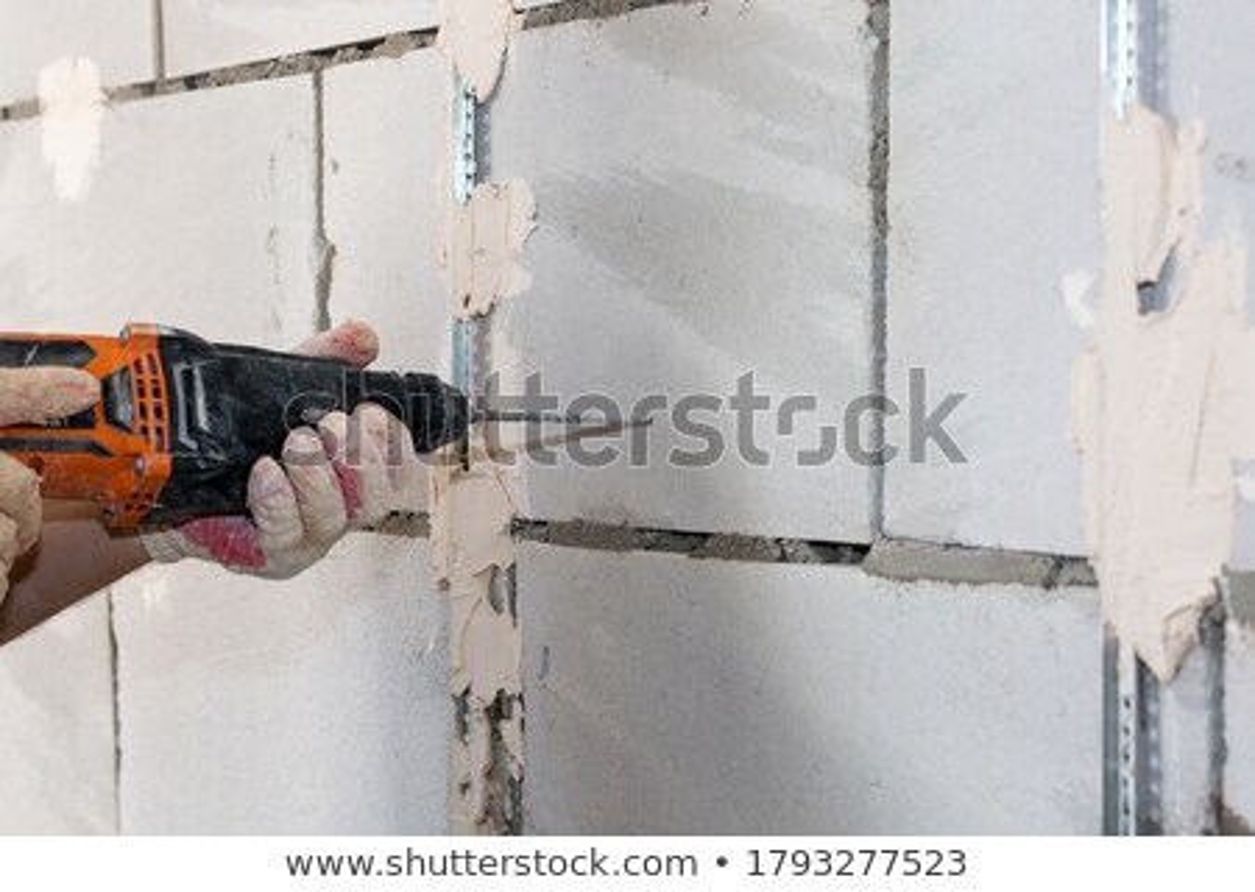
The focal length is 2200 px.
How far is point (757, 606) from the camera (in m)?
1.283
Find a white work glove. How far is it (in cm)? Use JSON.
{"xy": [308, 486], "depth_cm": 123.7}
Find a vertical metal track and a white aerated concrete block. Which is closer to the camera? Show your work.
Vertical metal track: at (472, 386), depth ~ 141.9 cm
White aerated concrete block: at (804, 703), depth ~ 126.4 cm
Depths: 126.4 < 141.9
Closer: white aerated concrete block
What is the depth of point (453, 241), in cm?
142.0
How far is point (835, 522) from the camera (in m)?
1.250
